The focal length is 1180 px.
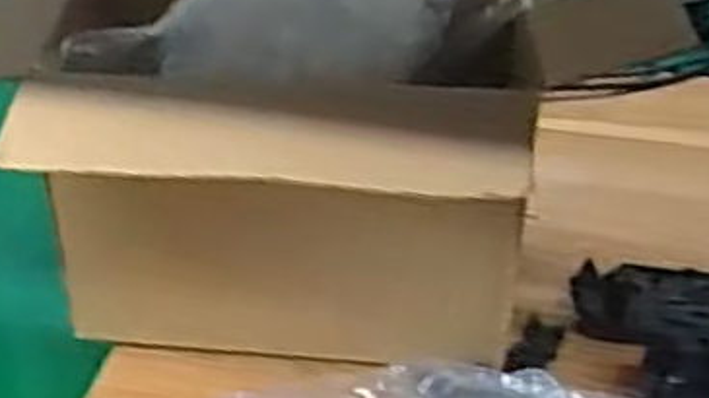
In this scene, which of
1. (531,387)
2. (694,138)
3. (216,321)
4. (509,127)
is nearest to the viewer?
(509,127)

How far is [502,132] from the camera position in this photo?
0.505 metres

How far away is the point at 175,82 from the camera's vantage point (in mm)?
542

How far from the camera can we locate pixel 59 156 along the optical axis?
0.491m

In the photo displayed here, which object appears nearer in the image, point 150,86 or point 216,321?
point 150,86

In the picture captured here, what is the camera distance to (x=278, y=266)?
59.9 centimetres

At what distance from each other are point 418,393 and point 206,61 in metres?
0.191

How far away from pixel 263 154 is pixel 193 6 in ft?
0.304

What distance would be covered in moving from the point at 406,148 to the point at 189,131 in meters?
0.095

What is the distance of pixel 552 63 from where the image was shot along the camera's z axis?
1.723ft

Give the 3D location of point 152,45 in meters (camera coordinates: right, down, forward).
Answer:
(-0.095, -0.073, 0.551)

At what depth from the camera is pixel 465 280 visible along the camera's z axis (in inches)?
23.09

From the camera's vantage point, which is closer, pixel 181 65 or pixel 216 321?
pixel 181 65

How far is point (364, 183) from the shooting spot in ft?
1.610

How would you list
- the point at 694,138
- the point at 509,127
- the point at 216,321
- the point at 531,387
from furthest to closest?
the point at 694,138 > the point at 216,321 > the point at 531,387 > the point at 509,127

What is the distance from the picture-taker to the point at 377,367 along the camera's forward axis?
0.589 metres

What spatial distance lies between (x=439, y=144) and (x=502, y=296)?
116 mm

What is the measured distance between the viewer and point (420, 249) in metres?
0.583

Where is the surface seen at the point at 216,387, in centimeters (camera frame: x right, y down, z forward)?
(-7.2, 9.9, 61.2)

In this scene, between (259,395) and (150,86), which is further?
(259,395)

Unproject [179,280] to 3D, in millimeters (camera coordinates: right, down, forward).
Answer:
(-91, 42, 607)

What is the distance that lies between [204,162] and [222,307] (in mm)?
138

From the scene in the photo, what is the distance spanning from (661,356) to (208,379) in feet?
0.744
